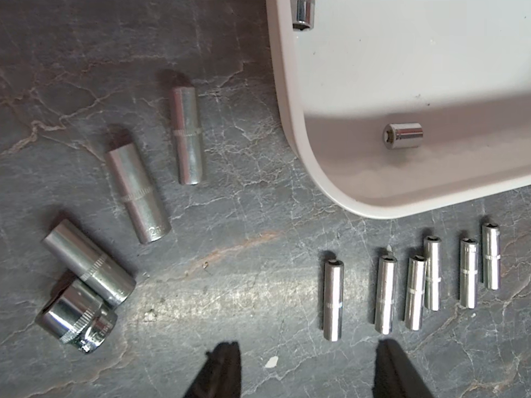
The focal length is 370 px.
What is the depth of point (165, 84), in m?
0.197
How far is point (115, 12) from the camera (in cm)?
18.7
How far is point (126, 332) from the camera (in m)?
0.202
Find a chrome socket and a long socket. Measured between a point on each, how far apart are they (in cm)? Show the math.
Chrome socket: at (141, 200), depth ≈ 18.5 cm
Long socket: at (468, 245), depth ≈ 26.4 cm
Difference across the image ≈ 20.4 cm
Depth difference = 26.4 - 18.5 = 7.9 cm
Distance = √(difference across the image² + depth difference²) = √(20.4² + 7.9²) = 21.9 cm
